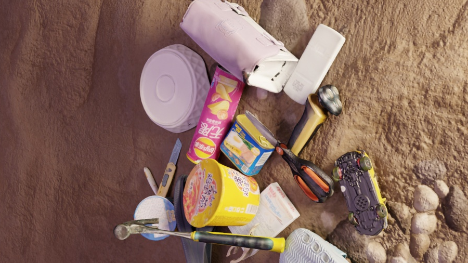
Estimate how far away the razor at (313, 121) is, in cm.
89.5
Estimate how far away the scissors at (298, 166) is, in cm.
91.2
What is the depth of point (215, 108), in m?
0.977
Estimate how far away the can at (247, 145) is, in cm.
98.0
